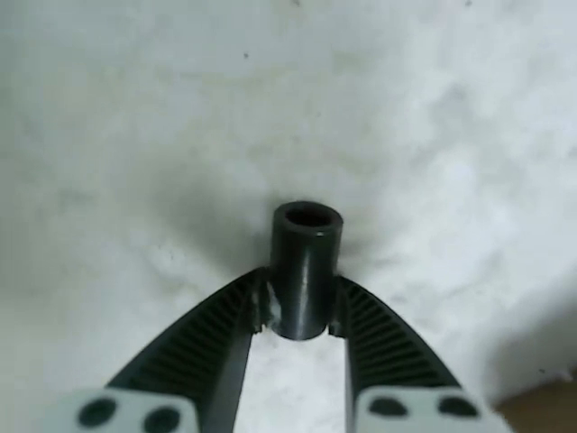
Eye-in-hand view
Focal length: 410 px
**Check whether point (167,408) lies at a greater depth than the black sleeve seen at (306,252). Return a boolean.**
false

**how far away is point (348,54) from the camera in this shot**
88 mm

**I'm trying to figure out if point (34,301) or point (232,133) is closer to the camera. Which?**
point (232,133)

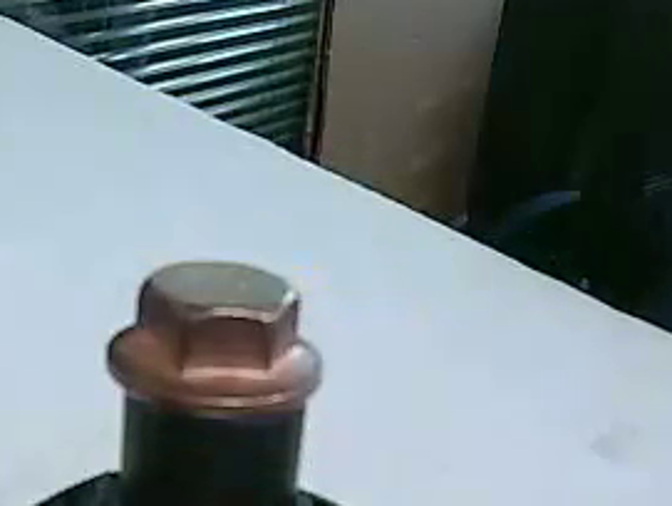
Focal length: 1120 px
**Check whether point (70,420) lies at a greater depth than the black sleeve seen at (209,477). Return a boolean.**
true

**how far away is point (110,286) from the camera in this shot**
410 mm

**I'm trying to figure out if point (636,65) or the copper-coloured bolt seen at (216,346) is closer to the camera. Which?**
the copper-coloured bolt seen at (216,346)

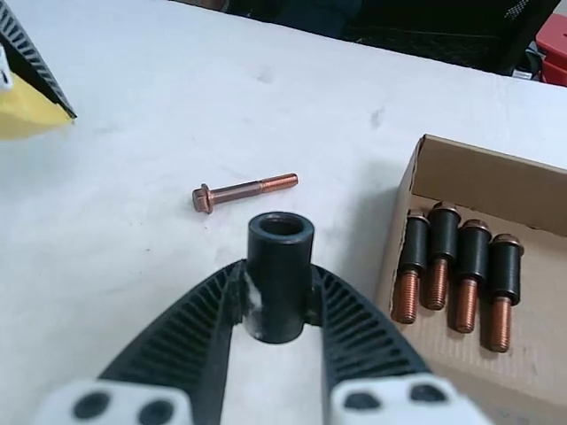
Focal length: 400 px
**Check whether point (367,91) lies at a greater depth than the upright black sleeve seen at (281,257). Return a boolean.**
true

**how far away is point (108,357) from the camera in this shot**
201 mm

**I'm trying to figure out if point (368,362) or point (411,212) is closer to the camera. Which?**
point (368,362)

